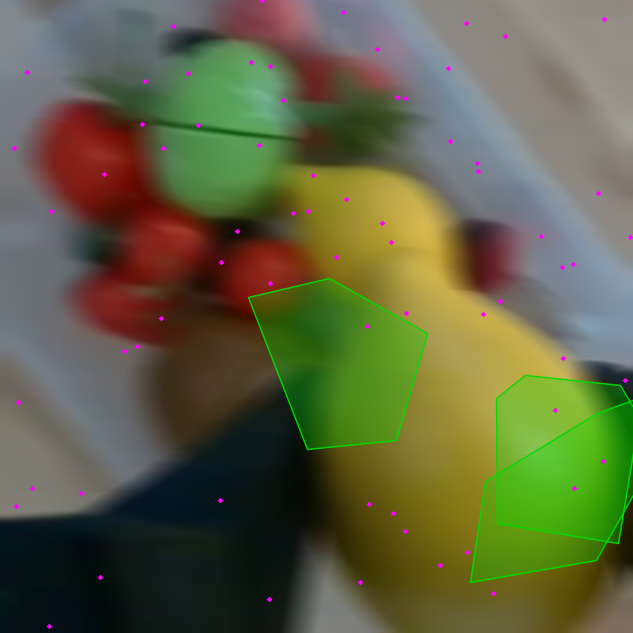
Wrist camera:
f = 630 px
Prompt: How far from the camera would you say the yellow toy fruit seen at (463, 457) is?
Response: 3.0 inches.

